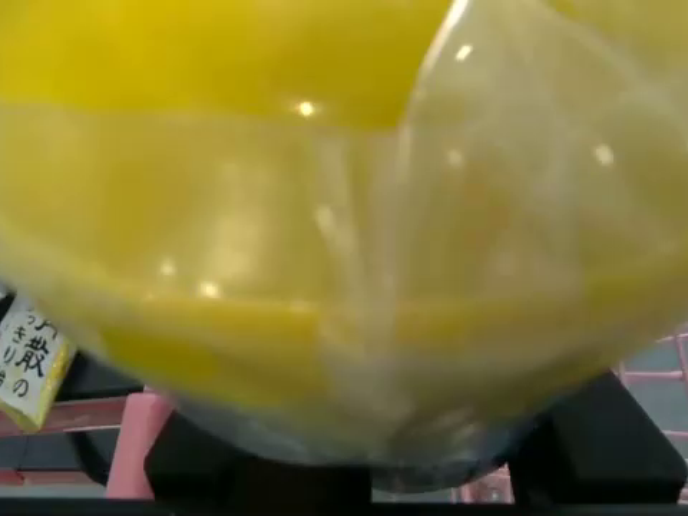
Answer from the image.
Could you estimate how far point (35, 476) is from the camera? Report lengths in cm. approx. 89.9 centimetres
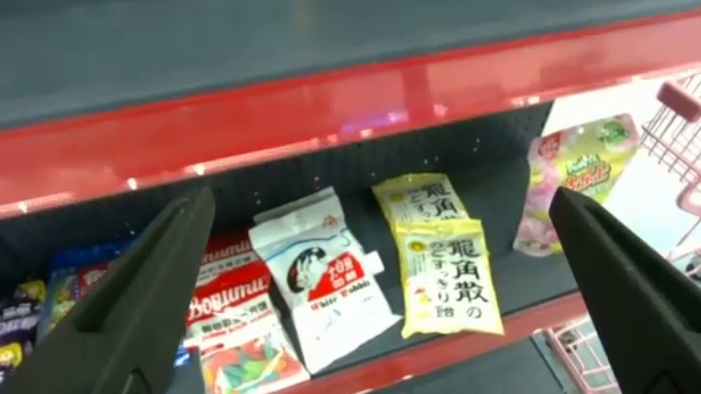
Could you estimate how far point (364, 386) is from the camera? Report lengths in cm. approx. 54.5 centimetres
